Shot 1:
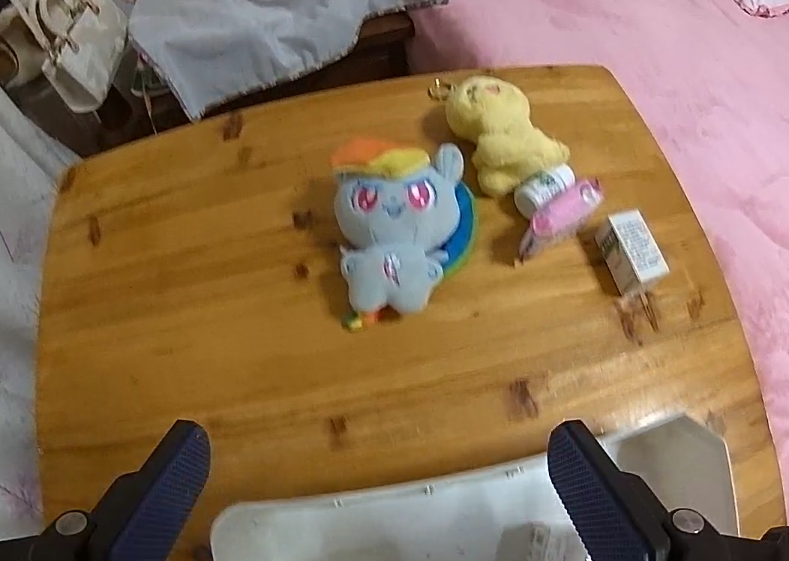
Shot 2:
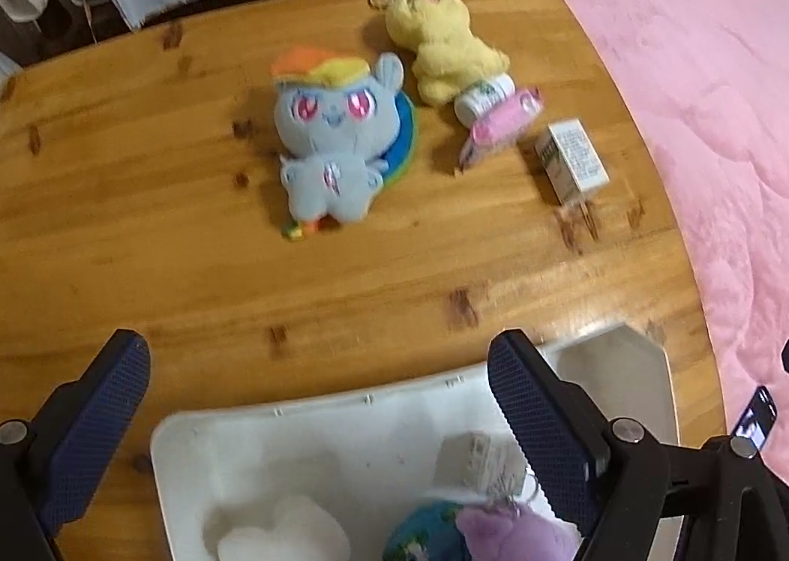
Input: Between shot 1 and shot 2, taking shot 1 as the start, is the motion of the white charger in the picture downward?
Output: no
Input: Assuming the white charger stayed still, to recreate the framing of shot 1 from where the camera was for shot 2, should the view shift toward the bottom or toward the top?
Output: toward the top
